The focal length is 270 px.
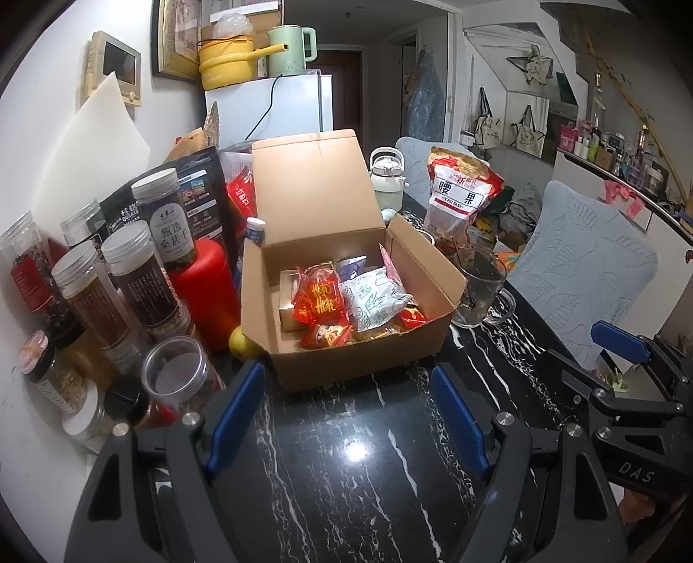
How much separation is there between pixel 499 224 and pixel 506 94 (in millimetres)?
1220

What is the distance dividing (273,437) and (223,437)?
9.95 inches

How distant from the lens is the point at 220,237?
40.7 centimetres

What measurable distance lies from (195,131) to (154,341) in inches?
12.82

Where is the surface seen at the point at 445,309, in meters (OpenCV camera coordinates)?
(0.137, 0.023, 0.346)

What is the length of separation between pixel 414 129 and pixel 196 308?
2.245 metres

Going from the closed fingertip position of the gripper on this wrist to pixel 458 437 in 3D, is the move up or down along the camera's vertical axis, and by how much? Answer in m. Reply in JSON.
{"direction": "down", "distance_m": 0.019}

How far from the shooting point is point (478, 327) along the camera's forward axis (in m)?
0.409

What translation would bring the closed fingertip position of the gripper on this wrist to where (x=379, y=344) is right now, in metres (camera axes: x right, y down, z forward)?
(0.039, 0.024, 0.169)

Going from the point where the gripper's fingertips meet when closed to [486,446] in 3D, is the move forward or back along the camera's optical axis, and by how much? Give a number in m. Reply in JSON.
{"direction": "back", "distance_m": 0.066}

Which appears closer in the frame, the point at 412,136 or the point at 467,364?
the point at 467,364

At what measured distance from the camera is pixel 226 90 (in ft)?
2.370

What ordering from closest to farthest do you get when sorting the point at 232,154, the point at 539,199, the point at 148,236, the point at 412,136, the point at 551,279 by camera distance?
the point at 148,236 < the point at 232,154 < the point at 551,279 < the point at 539,199 < the point at 412,136

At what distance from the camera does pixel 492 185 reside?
1.364 feet

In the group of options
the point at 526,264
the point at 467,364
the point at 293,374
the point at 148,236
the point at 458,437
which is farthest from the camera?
the point at 526,264

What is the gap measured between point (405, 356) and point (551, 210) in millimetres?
694

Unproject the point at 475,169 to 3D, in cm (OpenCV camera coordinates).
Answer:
(25.1, -23.8, 43.1)

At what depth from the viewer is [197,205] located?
356mm

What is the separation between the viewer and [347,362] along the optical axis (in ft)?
1.013

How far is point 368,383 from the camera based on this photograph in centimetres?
34.0

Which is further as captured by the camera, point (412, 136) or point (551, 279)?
point (412, 136)

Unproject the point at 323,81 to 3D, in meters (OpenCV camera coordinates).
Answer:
(-0.089, -0.847, 0.813)

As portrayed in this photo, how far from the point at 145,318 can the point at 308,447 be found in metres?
0.235

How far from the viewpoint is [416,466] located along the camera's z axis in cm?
24.9

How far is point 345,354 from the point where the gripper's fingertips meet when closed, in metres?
0.169

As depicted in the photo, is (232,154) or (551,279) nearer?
(232,154)

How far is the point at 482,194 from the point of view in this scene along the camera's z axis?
1.412 feet
